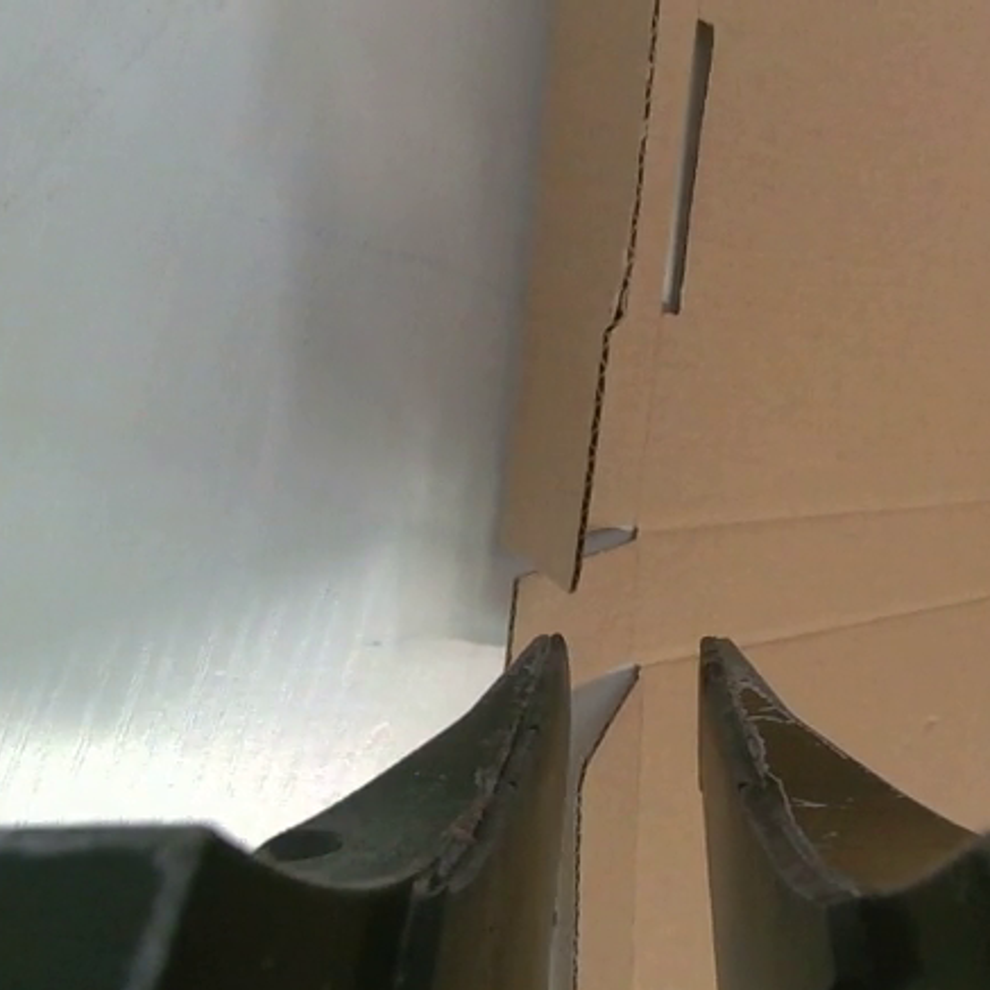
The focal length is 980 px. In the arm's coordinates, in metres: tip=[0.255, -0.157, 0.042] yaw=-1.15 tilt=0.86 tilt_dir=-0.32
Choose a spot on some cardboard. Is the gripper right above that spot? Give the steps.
Cardboard: at (959, 259)
Spot straight below the gripper: (512, 603)
Error right in the picture ≈ 0.121 m
Error up in the picture ≈ 0.060 m
Picture right, in the arm's axes = (cos(yaw), sin(yaw)) = (cos(-1.15), sin(-1.15)) = (0.408, -0.913)
Picture up, in the arm's axes = (-sin(yaw), cos(yaw)) = (0.913, 0.408)
Move = error right × picture right + error up × picture up = 0.121 × (0.408, -0.913) + 0.060 × (0.913, 0.408) = (0.104, -0.086) m
New position = tip + move = (0.255, -0.157) + (0.104, -0.086) = (0.359, -0.243) m
Distance to move = √(0.104² + (-0.086)²) = 0.135 m
Lined up (within 0.02 m)? 0.135 ≥ 0.02, so no
